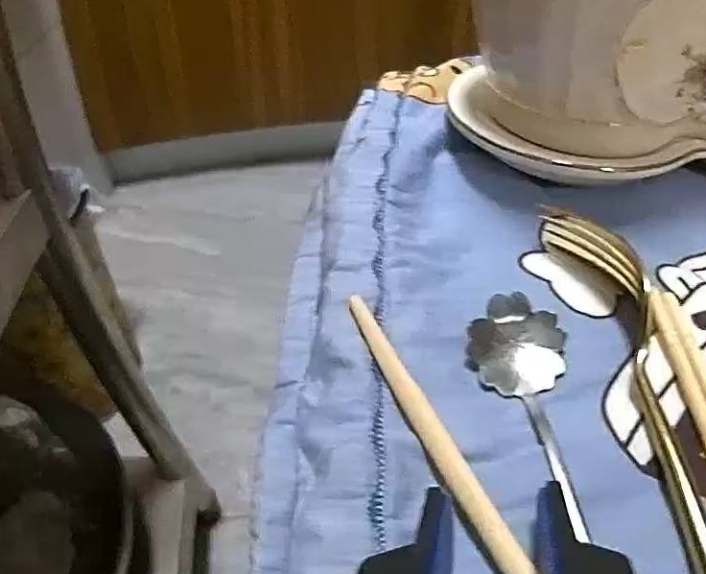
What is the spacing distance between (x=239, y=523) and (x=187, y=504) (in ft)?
0.347

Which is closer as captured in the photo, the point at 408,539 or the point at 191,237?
the point at 408,539

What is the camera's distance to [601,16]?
0.495 ft

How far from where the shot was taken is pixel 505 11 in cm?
17.4

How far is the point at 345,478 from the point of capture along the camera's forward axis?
0.423 ft

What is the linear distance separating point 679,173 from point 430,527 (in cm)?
18.7

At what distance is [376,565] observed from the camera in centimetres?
9.1

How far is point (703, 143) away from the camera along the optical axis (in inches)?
7.59

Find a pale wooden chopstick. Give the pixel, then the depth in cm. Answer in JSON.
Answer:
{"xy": [435, 443], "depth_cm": 13.1}

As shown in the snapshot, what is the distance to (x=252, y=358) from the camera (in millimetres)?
843

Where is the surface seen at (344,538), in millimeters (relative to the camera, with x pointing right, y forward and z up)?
(-3, 119, -53)

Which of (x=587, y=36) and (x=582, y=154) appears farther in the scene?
(x=582, y=154)

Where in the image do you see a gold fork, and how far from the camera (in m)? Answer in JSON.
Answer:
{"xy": [608, 266], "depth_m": 0.174}

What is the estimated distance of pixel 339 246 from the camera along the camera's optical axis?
185 millimetres

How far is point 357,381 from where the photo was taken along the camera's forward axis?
0.486 feet

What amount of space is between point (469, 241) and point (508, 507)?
0.094 m

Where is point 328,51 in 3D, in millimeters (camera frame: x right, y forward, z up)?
(-62, 1019, 425)

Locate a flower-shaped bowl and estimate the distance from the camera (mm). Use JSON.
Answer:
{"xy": [517, 354], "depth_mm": 152}

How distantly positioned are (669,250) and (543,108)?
6.6cm

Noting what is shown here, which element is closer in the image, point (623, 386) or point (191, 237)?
point (623, 386)
